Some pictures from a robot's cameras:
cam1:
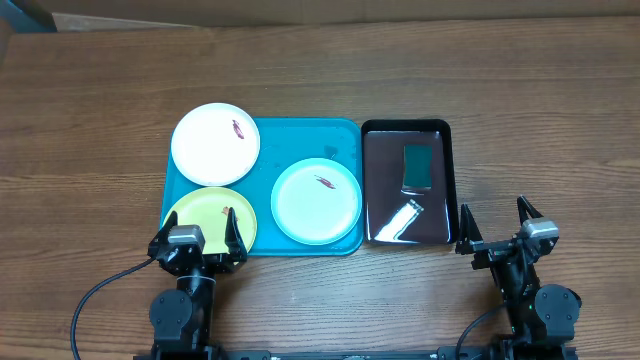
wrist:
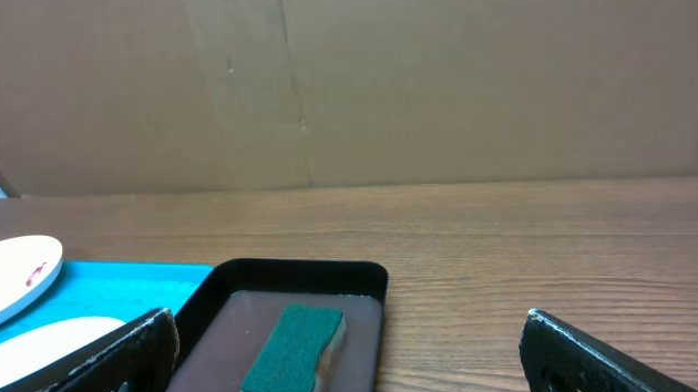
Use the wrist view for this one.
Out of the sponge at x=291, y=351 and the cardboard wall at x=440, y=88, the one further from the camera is the cardboard wall.
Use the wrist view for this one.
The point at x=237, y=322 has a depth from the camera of thirty-six centimetres.
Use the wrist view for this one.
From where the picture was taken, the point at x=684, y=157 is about fifty-three centimetres away.
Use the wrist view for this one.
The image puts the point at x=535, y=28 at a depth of forty-nine centimetres.
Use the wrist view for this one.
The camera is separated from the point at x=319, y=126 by sixty centimetres.
